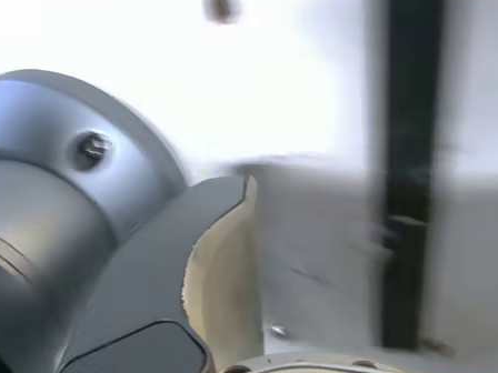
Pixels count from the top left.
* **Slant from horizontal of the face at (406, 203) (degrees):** 0
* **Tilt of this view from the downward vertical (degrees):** 35
